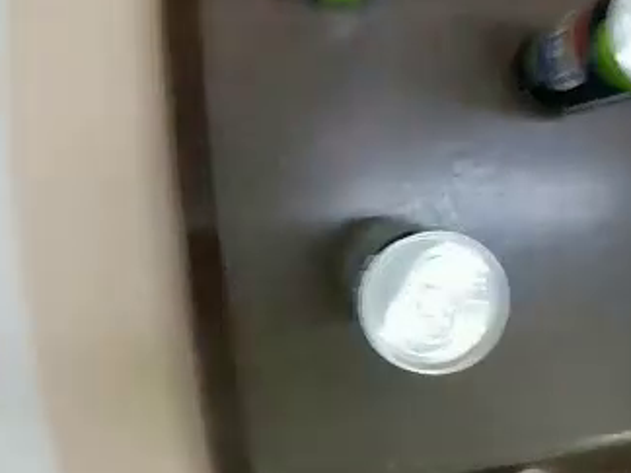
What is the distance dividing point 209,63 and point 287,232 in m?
0.096

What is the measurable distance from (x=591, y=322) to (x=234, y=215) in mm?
204

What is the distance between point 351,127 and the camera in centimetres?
36.0

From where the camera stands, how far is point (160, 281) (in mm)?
360

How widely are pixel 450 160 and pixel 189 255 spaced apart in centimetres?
14.2

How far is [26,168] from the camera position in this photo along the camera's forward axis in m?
0.355

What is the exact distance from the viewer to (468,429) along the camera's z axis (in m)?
0.372

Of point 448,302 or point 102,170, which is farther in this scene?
point 102,170

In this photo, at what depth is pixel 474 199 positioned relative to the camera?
14.40 inches

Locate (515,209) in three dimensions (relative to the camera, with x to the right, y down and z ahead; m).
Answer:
(0.106, -0.015, 0.367)

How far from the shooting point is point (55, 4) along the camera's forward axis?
0.351 metres

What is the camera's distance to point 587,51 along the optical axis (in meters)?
0.272

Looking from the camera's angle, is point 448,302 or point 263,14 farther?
point 263,14

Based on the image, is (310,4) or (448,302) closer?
(448,302)

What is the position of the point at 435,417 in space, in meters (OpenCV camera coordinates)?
(0.064, 0.098, 0.371)

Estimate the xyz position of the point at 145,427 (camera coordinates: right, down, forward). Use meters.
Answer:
(-0.094, 0.101, 0.365)

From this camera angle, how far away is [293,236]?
1.186ft

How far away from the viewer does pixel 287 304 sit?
36.3cm

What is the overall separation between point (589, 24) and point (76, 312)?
286 mm

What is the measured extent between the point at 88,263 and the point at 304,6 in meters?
0.174

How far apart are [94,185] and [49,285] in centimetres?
5.8
